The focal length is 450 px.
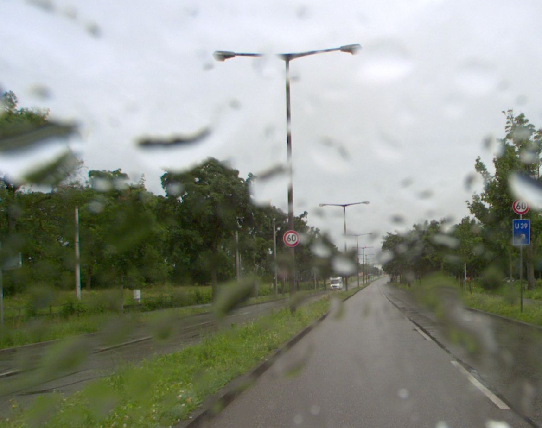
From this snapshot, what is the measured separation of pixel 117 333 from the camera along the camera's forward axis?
19.9 m

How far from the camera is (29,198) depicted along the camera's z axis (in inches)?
1837

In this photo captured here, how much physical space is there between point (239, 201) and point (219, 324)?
853 inches

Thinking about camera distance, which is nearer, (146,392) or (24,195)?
(146,392)

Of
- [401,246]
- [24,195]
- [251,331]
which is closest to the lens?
[251,331]

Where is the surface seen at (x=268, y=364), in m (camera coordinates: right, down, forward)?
(-0.02, 2.58, 7.70)

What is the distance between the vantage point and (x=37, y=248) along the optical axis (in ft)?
147

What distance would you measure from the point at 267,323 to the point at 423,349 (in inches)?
204

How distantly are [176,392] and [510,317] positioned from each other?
12979 millimetres

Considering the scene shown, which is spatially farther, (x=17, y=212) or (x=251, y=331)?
(x=17, y=212)

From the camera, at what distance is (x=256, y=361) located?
23.9 ft

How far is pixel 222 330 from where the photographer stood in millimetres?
11389

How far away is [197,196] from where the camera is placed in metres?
30.2

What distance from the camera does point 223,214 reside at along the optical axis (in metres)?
30.3

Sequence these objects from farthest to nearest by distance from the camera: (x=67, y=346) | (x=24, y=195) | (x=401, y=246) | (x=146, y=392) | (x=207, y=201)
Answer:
(x=401, y=246), (x=24, y=195), (x=207, y=201), (x=67, y=346), (x=146, y=392)

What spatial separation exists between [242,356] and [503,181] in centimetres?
1504

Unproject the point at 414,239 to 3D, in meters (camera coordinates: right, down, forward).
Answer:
(16.41, 2.80, 49.22)

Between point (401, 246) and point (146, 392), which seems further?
point (401, 246)

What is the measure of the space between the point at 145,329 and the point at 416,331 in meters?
14.7

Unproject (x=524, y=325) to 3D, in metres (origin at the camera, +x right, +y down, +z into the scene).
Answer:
(7.90, 3.37, 12.57)

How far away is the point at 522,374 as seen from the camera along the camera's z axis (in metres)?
6.10

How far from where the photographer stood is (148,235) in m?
23.0

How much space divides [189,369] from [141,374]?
64 centimetres
